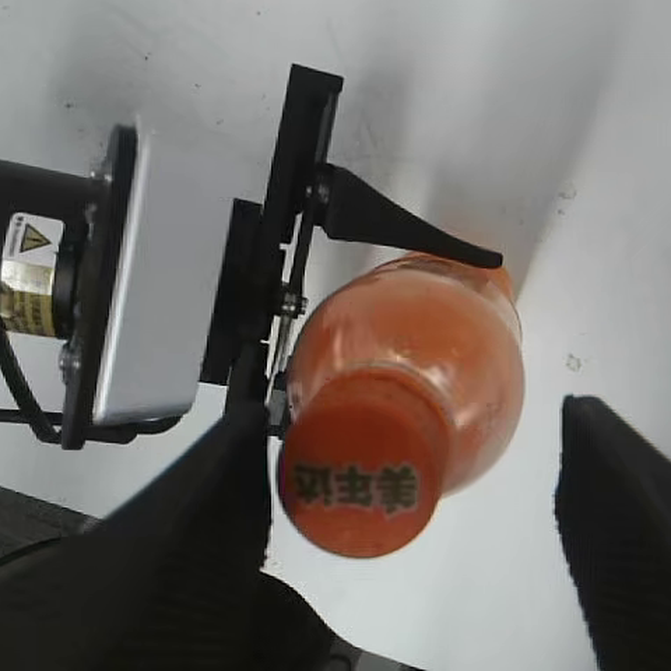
What's the straight-line gap from fingertip to the orange cap near (365, 450)?
1.0 cm
Along the approach vector, what's the offset from the TCP to the label near (32, 241)?
10.6 cm
Left of the end effector or right of it, where's the label near (32, 241)?
Left
